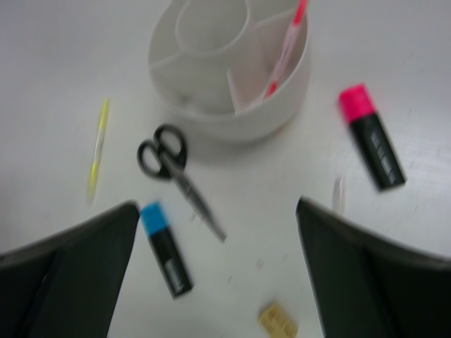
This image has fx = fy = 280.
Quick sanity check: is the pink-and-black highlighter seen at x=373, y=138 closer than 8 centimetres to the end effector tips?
nope
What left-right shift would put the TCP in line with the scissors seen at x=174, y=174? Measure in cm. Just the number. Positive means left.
5.6
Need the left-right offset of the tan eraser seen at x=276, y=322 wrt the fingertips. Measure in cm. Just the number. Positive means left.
-5.2
